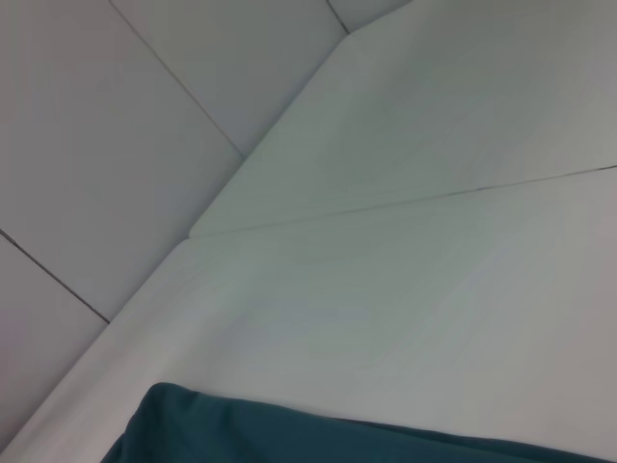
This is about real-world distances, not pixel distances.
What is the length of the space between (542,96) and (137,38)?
0.678m

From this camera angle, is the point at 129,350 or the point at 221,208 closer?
the point at 129,350

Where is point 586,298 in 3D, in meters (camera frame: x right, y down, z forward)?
(0.168, 0.039, 0.363)

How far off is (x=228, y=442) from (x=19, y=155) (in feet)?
1.906

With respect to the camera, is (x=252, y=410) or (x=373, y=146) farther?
(x=373, y=146)

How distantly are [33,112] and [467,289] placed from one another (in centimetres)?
70.9

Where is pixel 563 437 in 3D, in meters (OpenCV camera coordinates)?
(0.130, 0.106, 0.308)

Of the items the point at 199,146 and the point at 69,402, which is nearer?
the point at 69,402

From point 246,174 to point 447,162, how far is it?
1.638 ft

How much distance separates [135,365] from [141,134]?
0.409 metres

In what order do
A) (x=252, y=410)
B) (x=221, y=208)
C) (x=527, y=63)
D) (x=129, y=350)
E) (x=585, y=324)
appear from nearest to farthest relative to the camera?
(x=585, y=324) < (x=252, y=410) < (x=527, y=63) < (x=129, y=350) < (x=221, y=208)

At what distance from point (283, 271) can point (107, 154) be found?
0.438m

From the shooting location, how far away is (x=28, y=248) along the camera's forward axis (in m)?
0.853

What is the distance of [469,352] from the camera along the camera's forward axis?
0.391m

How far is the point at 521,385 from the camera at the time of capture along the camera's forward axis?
1.140ft

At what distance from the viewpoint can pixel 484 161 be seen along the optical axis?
0.552m

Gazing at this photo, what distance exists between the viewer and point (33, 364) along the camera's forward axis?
2.795 feet

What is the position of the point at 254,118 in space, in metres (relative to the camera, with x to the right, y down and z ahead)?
(-0.115, -0.224, 1.123)

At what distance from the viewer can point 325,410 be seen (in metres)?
0.441

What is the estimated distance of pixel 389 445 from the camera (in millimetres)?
374

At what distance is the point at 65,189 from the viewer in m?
0.888

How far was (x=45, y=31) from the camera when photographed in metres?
0.876

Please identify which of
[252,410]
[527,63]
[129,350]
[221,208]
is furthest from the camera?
[221,208]
